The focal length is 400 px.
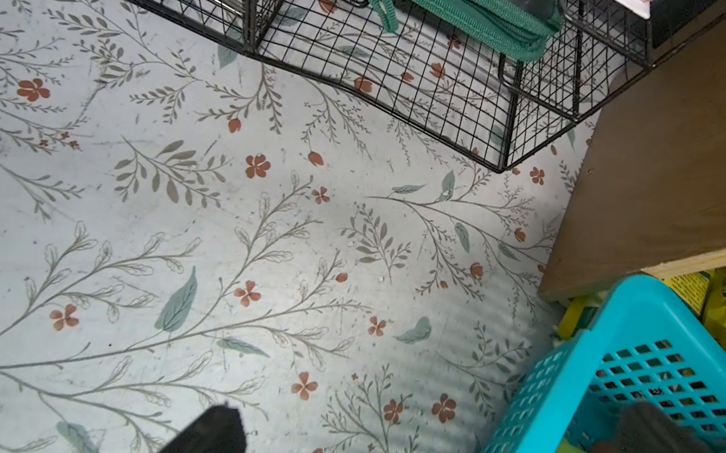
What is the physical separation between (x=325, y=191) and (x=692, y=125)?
25.7 centimetres

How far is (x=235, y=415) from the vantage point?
10.4 centimetres

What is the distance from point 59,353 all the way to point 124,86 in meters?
0.150

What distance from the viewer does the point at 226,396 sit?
0.809 ft

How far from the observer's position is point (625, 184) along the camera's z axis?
0.902 feet

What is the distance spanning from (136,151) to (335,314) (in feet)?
0.511

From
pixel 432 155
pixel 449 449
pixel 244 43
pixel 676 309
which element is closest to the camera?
pixel 676 309

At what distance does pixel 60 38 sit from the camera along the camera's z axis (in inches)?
10.88

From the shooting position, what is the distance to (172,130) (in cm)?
27.8

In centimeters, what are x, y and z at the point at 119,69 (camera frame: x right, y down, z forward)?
(-15.4, -9.6, 28.0)

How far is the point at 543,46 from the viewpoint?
9.63 inches

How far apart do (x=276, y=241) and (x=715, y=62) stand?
0.331m

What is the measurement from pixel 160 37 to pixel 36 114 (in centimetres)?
8.4

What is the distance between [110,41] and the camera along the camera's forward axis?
28.3cm

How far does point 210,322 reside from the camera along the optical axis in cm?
25.5

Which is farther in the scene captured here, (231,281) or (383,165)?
(383,165)

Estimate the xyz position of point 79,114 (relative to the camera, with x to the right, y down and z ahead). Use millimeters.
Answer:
(-167, -65, 267)

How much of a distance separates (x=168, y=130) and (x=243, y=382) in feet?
0.509

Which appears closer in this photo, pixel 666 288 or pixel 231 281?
pixel 666 288

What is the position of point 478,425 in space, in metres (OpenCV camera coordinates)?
(0.081, 0.127, 0.273)

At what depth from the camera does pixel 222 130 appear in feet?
0.937

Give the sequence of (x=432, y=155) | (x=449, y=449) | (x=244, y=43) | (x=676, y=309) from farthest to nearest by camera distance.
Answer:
(x=432, y=155)
(x=244, y=43)
(x=449, y=449)
(x=676, y=309)

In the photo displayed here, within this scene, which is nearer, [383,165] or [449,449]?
[449,449]
